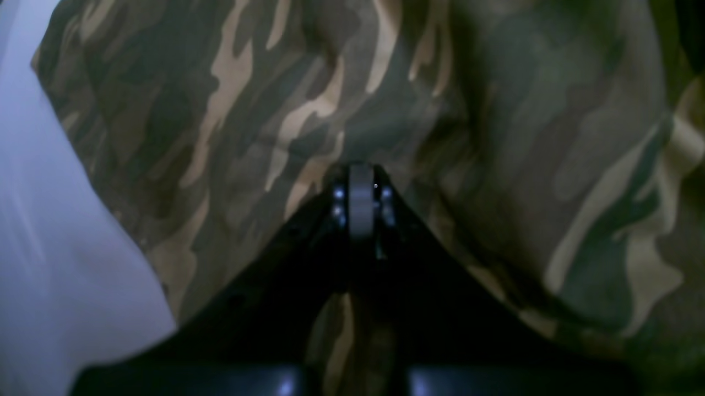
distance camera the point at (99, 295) about 6.1 in
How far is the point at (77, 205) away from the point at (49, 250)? about 1.3 in
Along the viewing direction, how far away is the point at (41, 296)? about 6.5 in
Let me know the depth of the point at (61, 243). about 6.2 in
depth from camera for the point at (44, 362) about 6.8 in
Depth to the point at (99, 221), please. about 6.1 in
